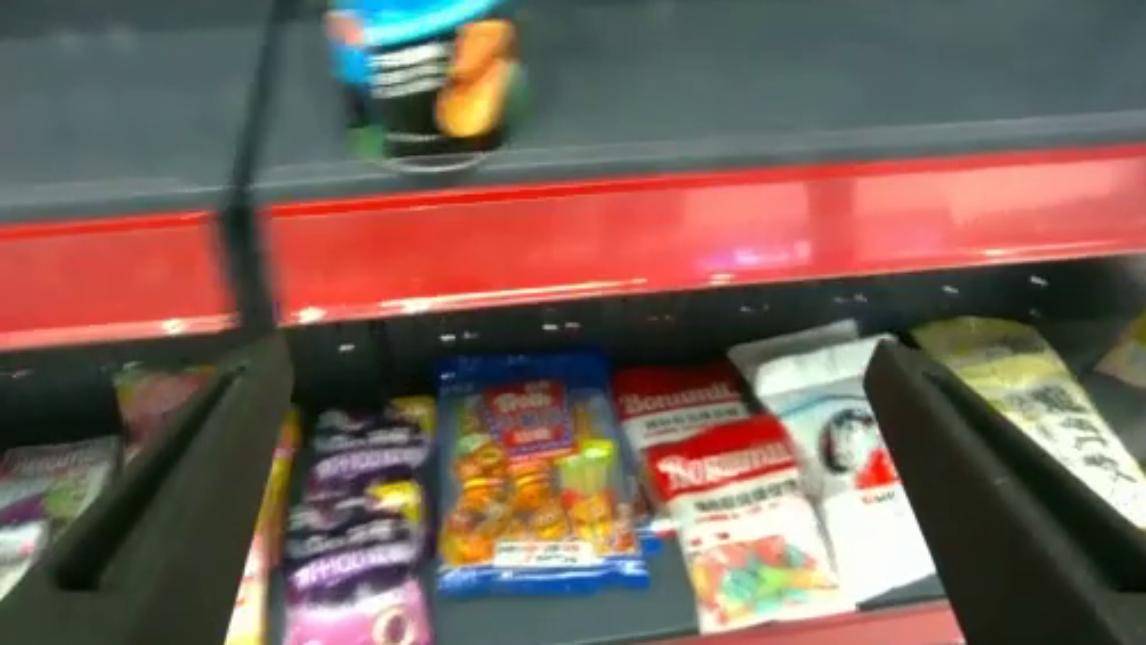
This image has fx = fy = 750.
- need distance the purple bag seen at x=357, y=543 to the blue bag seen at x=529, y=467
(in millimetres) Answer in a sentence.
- The blue bag seen at x=529, y=467 lies at a distance from the purple bag seen at x=357, y=543 of about 149 millimetres.
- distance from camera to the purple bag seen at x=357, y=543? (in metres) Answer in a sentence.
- Looking through the camera, the purple bag seen at x=357, y=543 is about 0.588 metres away.
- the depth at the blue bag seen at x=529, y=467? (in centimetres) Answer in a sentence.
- The blue bag seen at x=529, y=467 is at a depth of 61.4 centimetres.
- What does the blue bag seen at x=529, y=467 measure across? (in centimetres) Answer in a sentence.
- The width of the blue bag seen at x=529, y=467 is 15.9 centimetres.
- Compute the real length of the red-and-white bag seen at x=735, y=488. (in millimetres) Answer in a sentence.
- The object referred to as the red-and-white bag seen at x=735, y=488 is roughly 159 millimetres long.
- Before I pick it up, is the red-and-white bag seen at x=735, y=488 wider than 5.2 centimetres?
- Yes.
